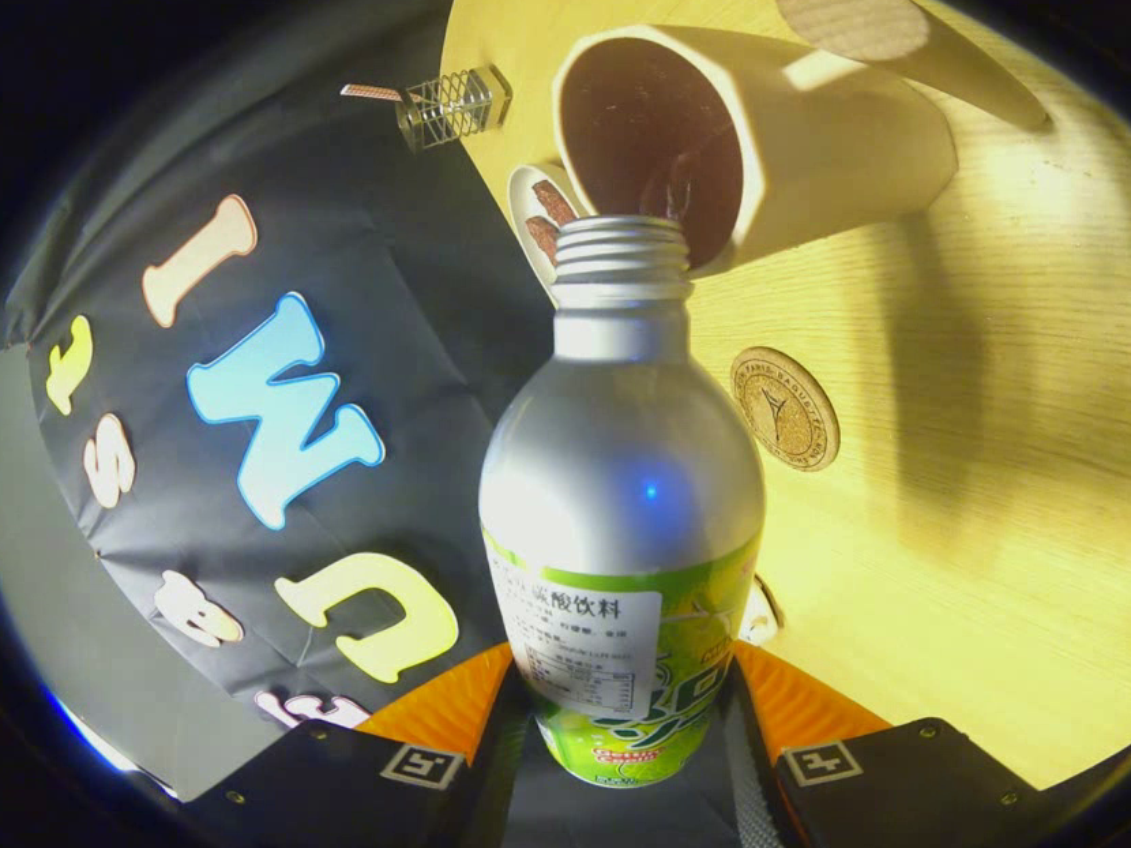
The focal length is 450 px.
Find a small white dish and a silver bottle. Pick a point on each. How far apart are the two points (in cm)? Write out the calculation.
Small white dish: pixel (537, 173), depth ≈ 31.7 cm
Silver bottle: pixel (622, 480), depth ≈ 7.3 cm
Offset in the image plane ≈ 32.2 cm
Depth offset = 31.7 − 7.3 = 24.4 cm
Straight-line distance = √(offset in the image plane² + depth offset²) = √(32.2² + 24.4²) = 40.4 cm
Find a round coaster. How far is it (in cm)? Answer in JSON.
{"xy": [780, 398], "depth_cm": 28.0}
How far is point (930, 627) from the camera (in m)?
0.260
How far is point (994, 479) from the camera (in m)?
0.167
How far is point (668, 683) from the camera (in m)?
0.092
